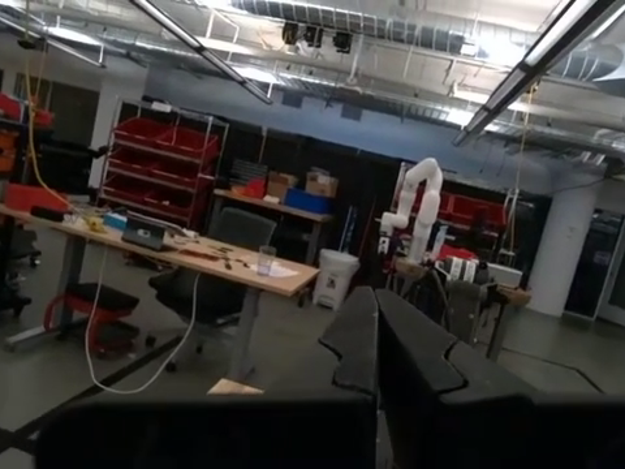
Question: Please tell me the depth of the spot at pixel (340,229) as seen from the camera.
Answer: 526.7 centimeters

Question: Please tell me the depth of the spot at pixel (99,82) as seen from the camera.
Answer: 579.2 centimeters

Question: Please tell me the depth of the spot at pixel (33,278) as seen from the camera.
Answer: 384.8 centimeters

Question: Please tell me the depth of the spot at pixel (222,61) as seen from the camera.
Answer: 517.4 centimeters

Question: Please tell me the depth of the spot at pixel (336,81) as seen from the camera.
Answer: 484.1 centimeters

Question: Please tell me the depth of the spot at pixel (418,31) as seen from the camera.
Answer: 351.5 centimeters

